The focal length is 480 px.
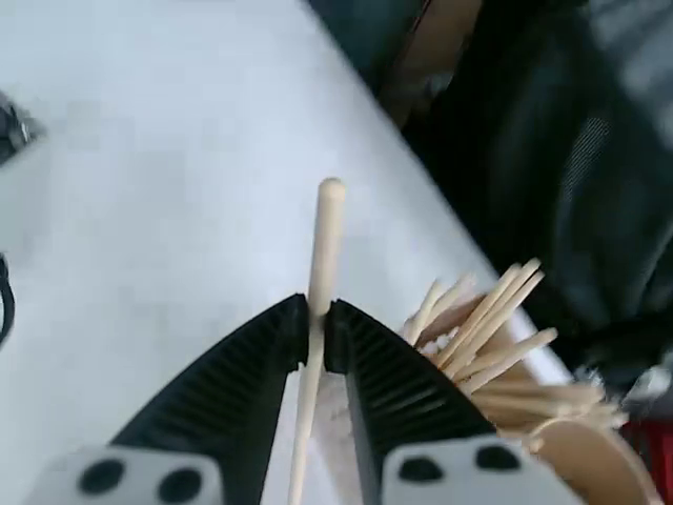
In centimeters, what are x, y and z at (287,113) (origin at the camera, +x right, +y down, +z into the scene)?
(-4.7, -14.4, 51.9)

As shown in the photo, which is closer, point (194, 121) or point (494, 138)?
point (194, 121)

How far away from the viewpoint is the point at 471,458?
3.04 inches

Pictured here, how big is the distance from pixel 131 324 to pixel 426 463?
319 millimetres

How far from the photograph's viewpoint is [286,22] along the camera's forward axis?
0.581 metres

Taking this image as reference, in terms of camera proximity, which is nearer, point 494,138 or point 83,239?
point 83,239

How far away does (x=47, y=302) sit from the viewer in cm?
33.8

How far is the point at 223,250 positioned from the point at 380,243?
0.159 m

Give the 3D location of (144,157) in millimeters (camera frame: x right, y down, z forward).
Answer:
(-166, -79, 428)

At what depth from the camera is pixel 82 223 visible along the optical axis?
0.375 metres

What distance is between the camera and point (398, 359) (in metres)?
0.109

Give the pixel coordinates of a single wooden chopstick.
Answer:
[329, 226]

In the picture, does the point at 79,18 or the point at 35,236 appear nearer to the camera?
the point at 35,236

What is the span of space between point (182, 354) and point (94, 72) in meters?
0.290

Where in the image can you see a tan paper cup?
(589, 462)

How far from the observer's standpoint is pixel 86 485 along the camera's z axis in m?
0.071

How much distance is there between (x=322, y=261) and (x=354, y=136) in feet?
1.401

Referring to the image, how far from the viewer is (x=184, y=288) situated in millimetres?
380

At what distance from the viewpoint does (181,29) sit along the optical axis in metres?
0.516
